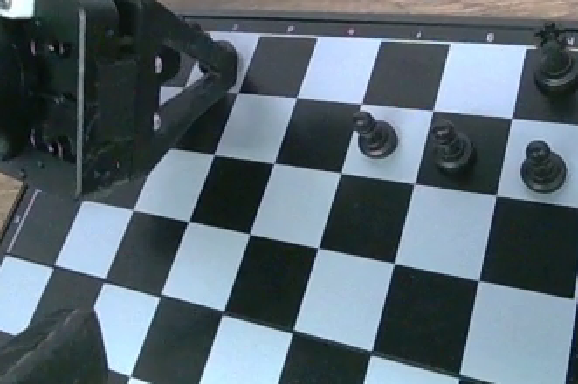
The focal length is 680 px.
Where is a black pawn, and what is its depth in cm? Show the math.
Pixel: (542, 170)
Endpoints: (525, 185), (556, 154)
Size in pixels = √((556 − 525)² + (185 − 154)²) = 44 px
True size ≈ 1.6 cm
Distance = focal length × true size / size in pixels = 680 × 1.6 / 44 = 24.7 cm
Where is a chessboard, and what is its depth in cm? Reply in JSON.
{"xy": [390, 313], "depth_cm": 24.2}
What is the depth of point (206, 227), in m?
0.29
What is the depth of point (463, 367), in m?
0.22
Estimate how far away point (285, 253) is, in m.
0.27
